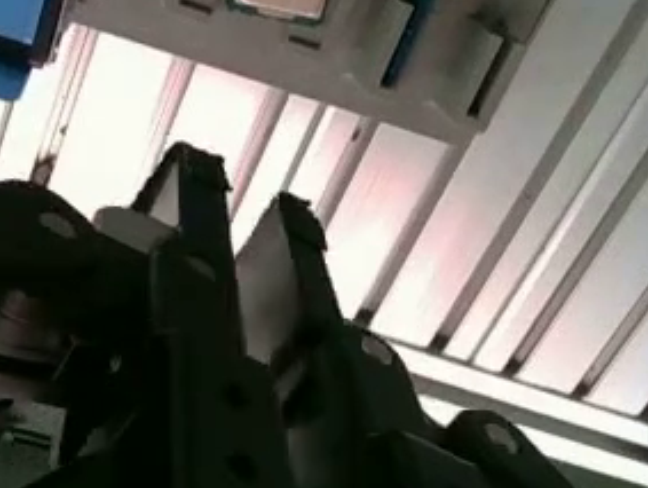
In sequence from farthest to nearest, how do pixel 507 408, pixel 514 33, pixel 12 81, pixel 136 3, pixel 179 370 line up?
pixel 507 408, pixel 514 33, pixel 136 3, pixel 12 81, pixel 179 370

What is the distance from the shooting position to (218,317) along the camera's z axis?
0.11m

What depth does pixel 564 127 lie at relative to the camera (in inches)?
15.74

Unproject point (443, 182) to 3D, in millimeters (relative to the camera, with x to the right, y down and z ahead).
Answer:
(49, -26, 404)

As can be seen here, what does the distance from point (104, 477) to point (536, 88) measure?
1.103 ft

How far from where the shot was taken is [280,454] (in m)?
0.09

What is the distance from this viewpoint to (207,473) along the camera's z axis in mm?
79

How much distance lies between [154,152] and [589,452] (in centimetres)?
27.4

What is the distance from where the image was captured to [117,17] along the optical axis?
338 millimetres

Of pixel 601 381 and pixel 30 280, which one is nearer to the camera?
pixel 30 280

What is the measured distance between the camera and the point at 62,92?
35.6cm

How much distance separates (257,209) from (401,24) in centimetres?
10.3

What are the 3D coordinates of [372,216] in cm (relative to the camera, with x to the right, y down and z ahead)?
(2.0, -1.2, 40.5)

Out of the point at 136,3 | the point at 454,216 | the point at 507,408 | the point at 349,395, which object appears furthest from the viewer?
the point at 507,408

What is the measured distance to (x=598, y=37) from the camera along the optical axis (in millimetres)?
384

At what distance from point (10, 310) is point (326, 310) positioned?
0.05 meters

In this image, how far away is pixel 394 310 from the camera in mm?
429

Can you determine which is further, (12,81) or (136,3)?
(136,3)

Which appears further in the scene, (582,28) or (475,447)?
(582,28)

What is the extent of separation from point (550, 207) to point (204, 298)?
0.33m

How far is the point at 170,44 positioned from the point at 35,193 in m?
0.25

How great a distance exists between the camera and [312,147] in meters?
0.39

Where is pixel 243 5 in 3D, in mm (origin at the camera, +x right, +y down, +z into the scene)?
(-30, -86, 333)
